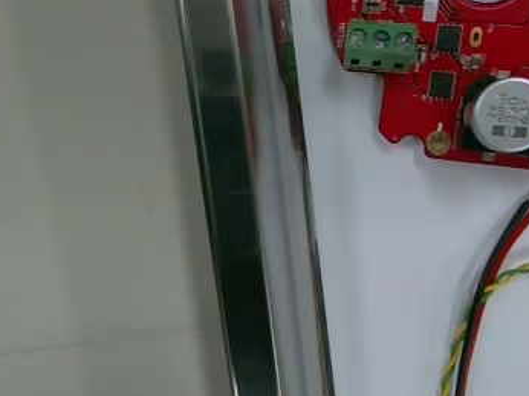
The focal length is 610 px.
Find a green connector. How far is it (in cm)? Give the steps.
Location: (384, 48)
Opposite edges: (346, 44), (416, 49)
Size in pixels = √((416 − 346)² + (49 − 44)²) = 70 px
Actual size ≈ 1.6 cm
Distance from the camera = focal length × actual size / size in pixels = 610 × 1.6 / 70 = 13.9 cm
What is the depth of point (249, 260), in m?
0.13
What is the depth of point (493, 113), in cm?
12.8
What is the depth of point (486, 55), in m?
0.14
